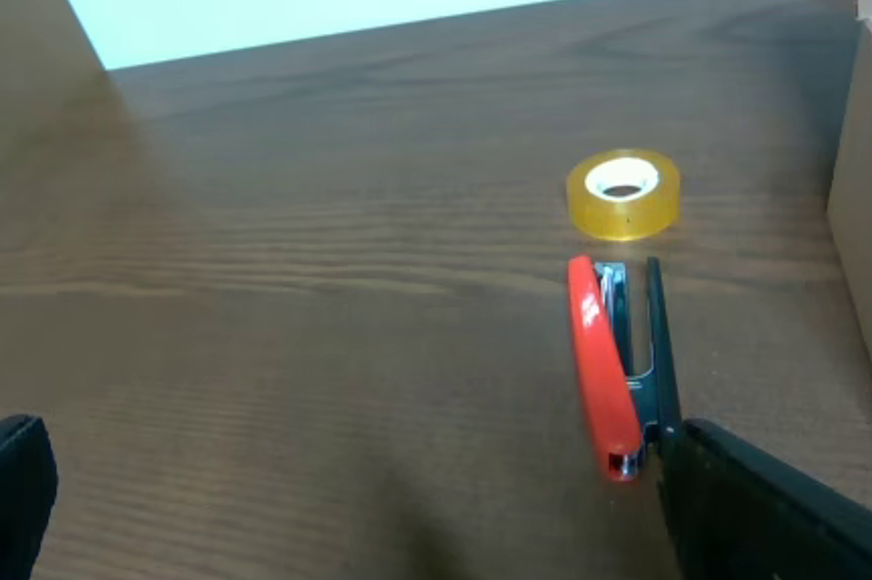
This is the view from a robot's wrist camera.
- the tape roll width (real): 5cm
- the tape roll distance from viewpoint: 34cm
